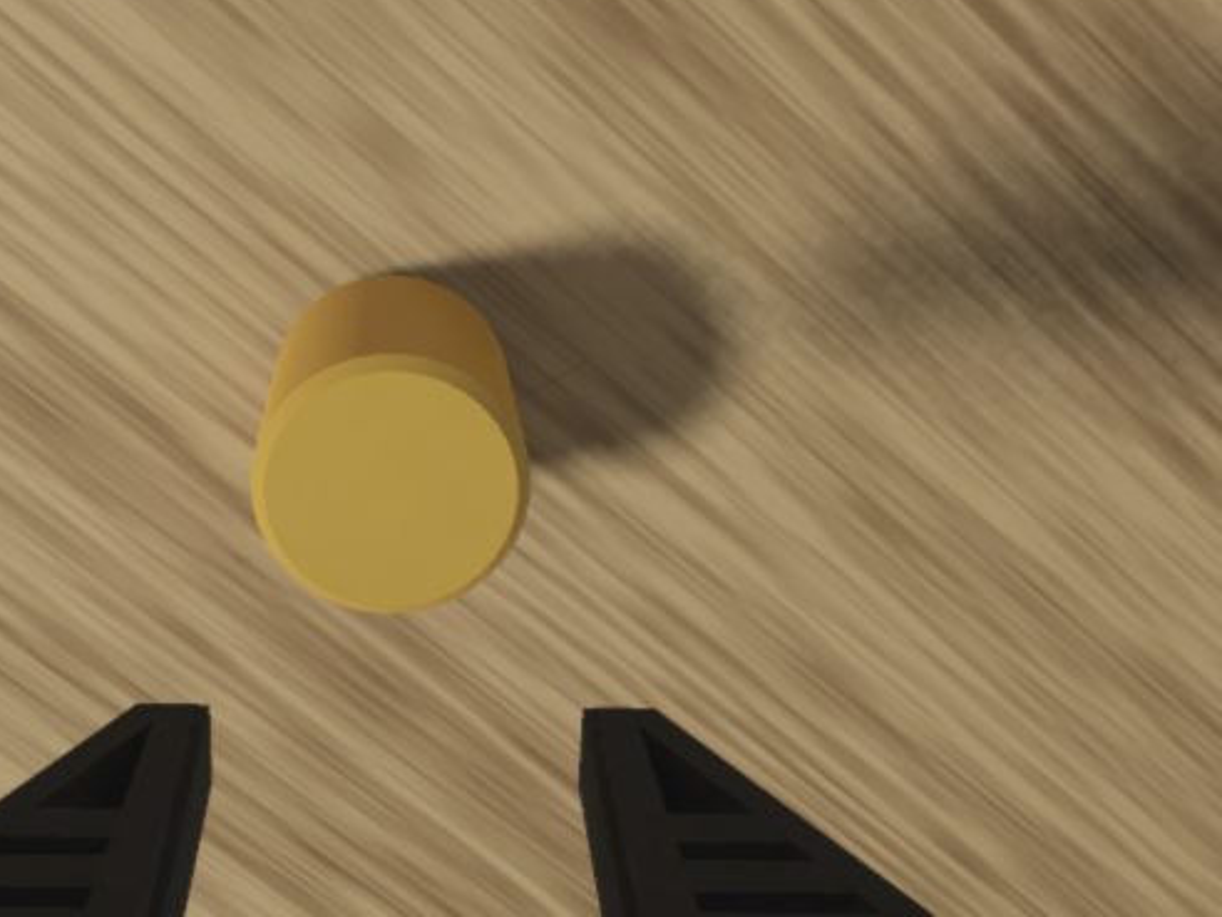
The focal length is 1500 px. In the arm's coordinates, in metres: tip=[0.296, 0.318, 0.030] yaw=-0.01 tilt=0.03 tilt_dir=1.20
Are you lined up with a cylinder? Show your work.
Cylinder: pixel (391, 448)
Going straight down, the gripper lands at: (394, 508)
Gap right in the image ≈ -0.001 m
Gap up in the image ≈ 0.007 m
Image right, in the arm's axes = (cos(yaw), sin(yaw)) = (cos(-0.01), sin(-0.01)) = (1.000, -0.010)
Image up, in the arm's axes = (-sin(yaw), cos(yaw)) = (0.010, 1.000)
Move = gap right × image right + gap up × image up = -0.001 × (1.000, -0.010) + 0.007 × (0.010, 1.000) = (-0.001, 0.007) m
Target = tip + move = (0.296, 0.318) + (-0.001, 0.007) = (0.295, 0.325) m
Distance to move = √((-0.001)² + 0.007²) = 0.007 m
Lined up (within 0.02 m)? 0.007 < 0.02, so yes
